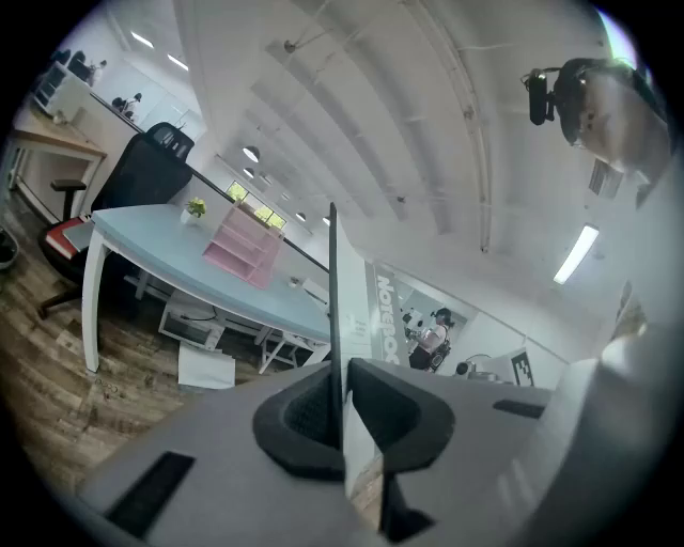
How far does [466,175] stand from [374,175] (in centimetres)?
214.2

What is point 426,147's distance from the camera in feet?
7.130

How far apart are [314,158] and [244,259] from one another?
486.1cm

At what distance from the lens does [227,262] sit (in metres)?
0.659

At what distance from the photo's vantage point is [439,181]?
2606 millimetres

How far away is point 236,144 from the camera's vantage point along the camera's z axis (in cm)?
403.6

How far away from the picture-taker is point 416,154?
7.732ft

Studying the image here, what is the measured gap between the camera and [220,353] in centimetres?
96.0

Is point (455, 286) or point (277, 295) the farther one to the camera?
point (455, 286)

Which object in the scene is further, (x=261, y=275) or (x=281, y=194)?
(x=281, y=194)

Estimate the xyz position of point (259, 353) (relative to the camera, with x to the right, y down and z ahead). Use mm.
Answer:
(-766, 705, 1271)

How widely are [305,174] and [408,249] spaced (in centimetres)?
426.3

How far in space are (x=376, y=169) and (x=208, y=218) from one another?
378.1 centimetres

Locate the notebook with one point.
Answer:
(351, 305)

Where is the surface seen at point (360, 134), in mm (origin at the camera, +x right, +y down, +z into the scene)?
(344, -2991, 2770)

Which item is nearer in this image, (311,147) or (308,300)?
(308,300)

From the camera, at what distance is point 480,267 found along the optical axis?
2930 mm

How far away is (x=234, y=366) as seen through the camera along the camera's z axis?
0.951 metres
